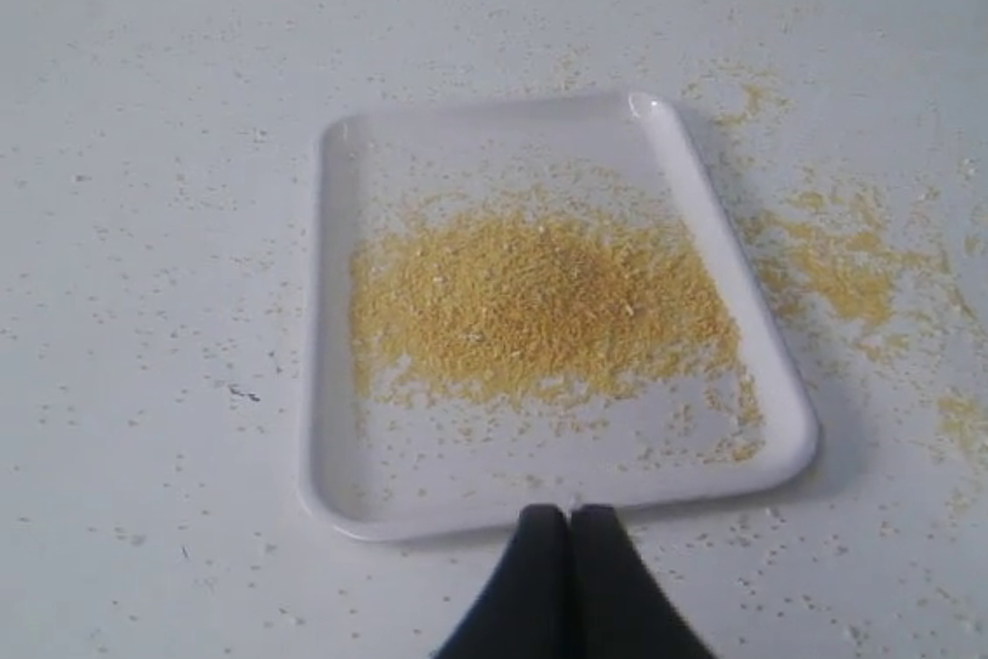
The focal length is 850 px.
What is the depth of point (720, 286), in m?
0.379
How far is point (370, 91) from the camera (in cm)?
48.9
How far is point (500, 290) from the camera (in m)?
0.368
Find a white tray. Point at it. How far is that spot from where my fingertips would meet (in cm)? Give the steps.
Where the fingertips would meet: at (568, 568), depth ≈ 12.0 cm
White tray: at (380, 473), depth ≈ 31.6 cm
Forward = object depth - fingertip depth = 31.6 - 12.0 = 19.6 cm
Right of the fingertips ≈ -6.6 cm
Down from the fingertips ≈ 1.7 cm
Total distance = √(forward² + right² + down²) = √(19.6² + (-6.6)² + 1.7²) = 20.8 cm
